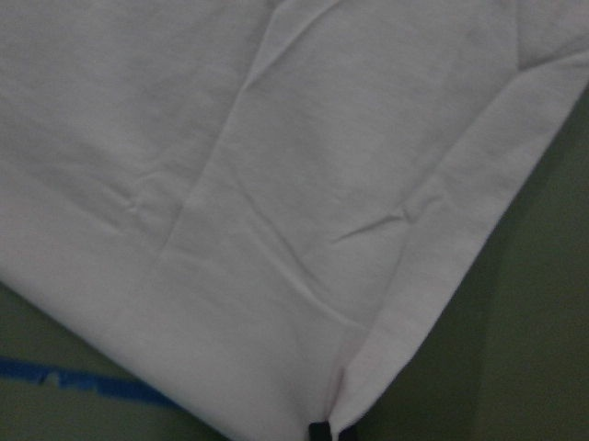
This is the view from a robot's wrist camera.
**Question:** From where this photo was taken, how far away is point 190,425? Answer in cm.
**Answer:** 17.5 cm

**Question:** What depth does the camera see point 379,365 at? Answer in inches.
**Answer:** 6.2 in

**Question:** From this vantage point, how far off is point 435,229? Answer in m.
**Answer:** 0.156 m

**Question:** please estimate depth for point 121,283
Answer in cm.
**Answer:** 17.7 cm

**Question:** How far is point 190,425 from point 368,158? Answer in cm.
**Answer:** 13.0 cm

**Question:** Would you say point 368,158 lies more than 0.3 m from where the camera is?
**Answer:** No

